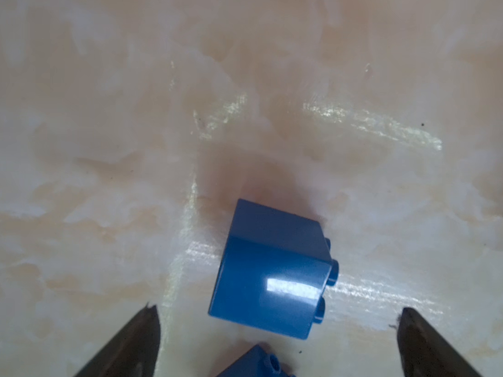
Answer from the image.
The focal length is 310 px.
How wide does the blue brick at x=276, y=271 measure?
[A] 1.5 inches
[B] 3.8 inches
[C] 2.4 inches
A

